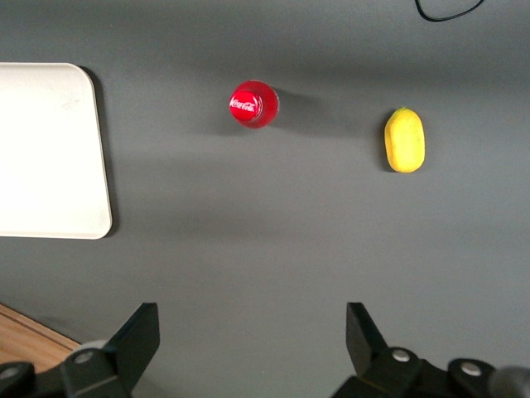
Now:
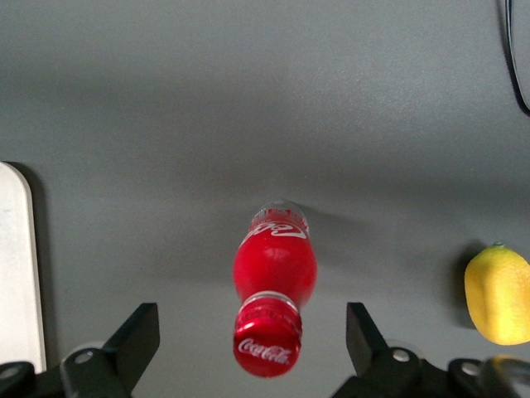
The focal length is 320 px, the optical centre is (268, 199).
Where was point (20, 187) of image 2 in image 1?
[86, 83]
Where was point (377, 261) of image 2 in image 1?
[326, 126]
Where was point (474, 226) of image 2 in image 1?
[390, 99]
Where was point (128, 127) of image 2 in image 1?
[157, 37]
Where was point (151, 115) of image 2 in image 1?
[172, 28]
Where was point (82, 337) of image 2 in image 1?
[133, 189]
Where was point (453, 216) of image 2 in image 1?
[376, 92]
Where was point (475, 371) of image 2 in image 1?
on the gripper
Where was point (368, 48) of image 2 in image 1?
out of view
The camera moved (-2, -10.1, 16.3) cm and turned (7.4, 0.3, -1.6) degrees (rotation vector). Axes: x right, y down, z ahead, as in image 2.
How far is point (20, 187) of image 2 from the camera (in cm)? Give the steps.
Same point in image 1: (86, 83)
Lens distortion: small
Without the rotation = (86, 83) rotated by (-7.4, -0.3, 1.6) degrees = (93, 123)
Parallax in x = 93 - 20 = 73 px
Pixels from centre = 93 - 268 = -175 px
Depth = (focal length × move right - pixels from centre × move ahead) / parallax = (320 × (-2) - (-175) × 16.3) / 73 = (-640 - (-2852.5)) / 73 = 2212.5 / 73 = 30.3 cm
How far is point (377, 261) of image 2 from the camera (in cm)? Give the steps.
Same point in image 1: (326, 126)
Lens distortion: small
Without the rotation = (326, 126) rotated by (-7.4, -0.3, 1.6) degrees = (325, 170)
Parallax in y = 170 - 261 = -91 px
Pixels from centre = 170 - 199 = -29 px
Depth = (focal length × move down - pixels from centre × move ahead) / parallax = (320 × (-10.1) - (-29) × 16.3) / (-91) = (-3232 - (-472.7)) / (-91) = -2759.3 / (-91) = 30.3 cm
